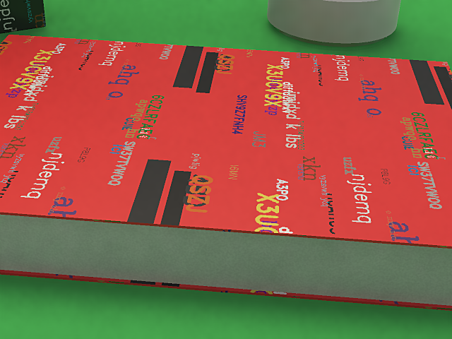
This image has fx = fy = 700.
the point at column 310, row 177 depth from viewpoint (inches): 10.4
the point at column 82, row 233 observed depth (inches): 9.6
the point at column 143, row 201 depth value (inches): 9.8
